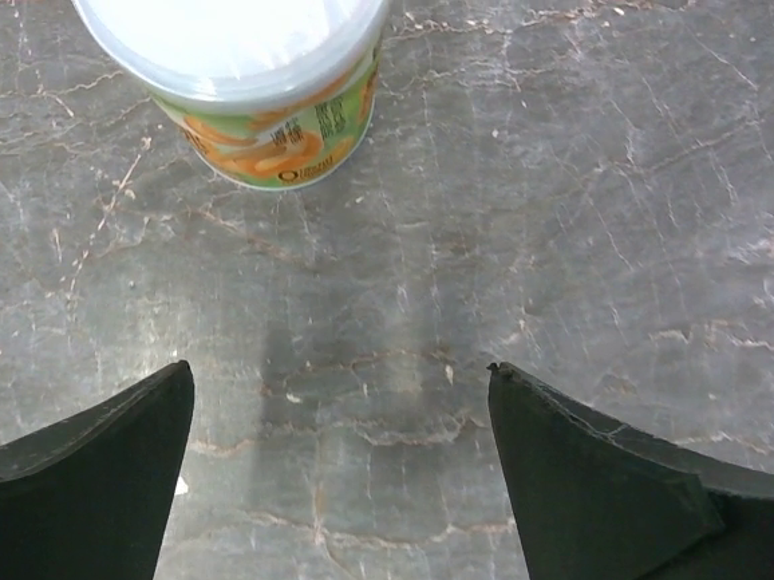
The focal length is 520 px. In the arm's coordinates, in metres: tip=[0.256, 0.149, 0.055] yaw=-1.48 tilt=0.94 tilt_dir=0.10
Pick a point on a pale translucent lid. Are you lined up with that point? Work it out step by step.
Pale translucent lid: at (213, 51)
Where the gripper would land if it went straight down: (341, 372)
Error right in the image ≈ -0.026 m
Error up in the image ≈ 0.073 m
Image right, in the arm's axes = (cos(yaw), sin(yaw)) = (cos(-1.48), sin(-1.48)) = (0.091, -0.996)
Image up, in the arm's axes = (-sin(yaw), cos(yaw)) = (0.996, 0.091)
Move = error right × image right + error up × image up = -0.026 × (0.091, -0.996) + 0.073 × (0.996, 0.091) = (0.070, 0.033) m
Target = tip + move = (0.256, 0.149) + (0.070, 0.033) = (0.326, 0.182) m
Distance to move = √(0.070² + 0.033²) = 0.077 m
Lined up (within 0.02 m)? 0.077 ≥ 0.02, so no
